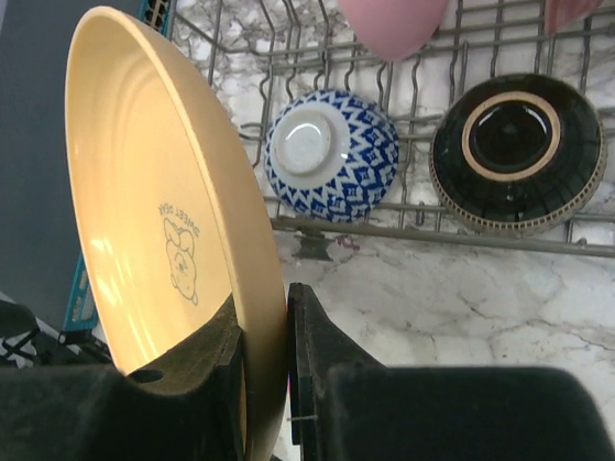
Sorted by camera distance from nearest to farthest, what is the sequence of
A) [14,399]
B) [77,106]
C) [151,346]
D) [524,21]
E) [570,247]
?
[14,399], [77,106], [151,346], [570,247], [524,21]

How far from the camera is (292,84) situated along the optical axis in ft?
1.358

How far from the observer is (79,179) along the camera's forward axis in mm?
235

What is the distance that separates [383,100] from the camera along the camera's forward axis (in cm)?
37.2

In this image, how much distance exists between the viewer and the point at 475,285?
1.072 feet

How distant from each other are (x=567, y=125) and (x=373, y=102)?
0.147 meters

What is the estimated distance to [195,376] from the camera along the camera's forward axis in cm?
7.4

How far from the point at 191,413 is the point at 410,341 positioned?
12.43 inches

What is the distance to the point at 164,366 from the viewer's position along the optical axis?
0.079m

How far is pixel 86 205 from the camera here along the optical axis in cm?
24.2

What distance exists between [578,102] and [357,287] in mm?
204

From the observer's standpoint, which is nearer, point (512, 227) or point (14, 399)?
point (14, 399)

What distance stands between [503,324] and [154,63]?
29.6 cm

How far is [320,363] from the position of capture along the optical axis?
81 mm

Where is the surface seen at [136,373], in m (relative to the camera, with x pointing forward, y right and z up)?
(0.075, -0.030, -0.025)

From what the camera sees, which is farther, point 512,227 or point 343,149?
point 343,149

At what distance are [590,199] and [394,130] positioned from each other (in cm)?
14.7

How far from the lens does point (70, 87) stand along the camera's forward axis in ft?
0.649

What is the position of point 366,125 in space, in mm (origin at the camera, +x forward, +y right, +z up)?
(326, 44, 78)

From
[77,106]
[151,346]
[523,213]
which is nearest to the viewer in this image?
[77,106]

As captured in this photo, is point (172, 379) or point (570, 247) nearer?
point (172, 379)

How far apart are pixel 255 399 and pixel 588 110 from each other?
0.866ft

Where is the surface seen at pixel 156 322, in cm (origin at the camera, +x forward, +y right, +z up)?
(23.2, -8.2, -5.1)
